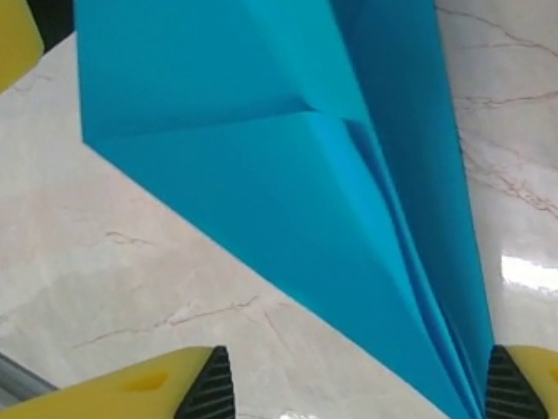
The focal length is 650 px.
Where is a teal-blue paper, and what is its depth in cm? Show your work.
Location: (265, 81)
Edges: (83, 127), (443, 63)
Size in the image = √((443 - 83)² + (127 - 63)²) = 366 px
Actual size ≈ 8.7 cm
Distance from the camera = focal length × actual size / size in the image = 650 × 8.7 / 366 = 15.5 cm
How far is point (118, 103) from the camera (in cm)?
15.7
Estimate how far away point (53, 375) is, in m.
0.319
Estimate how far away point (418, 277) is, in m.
0.150
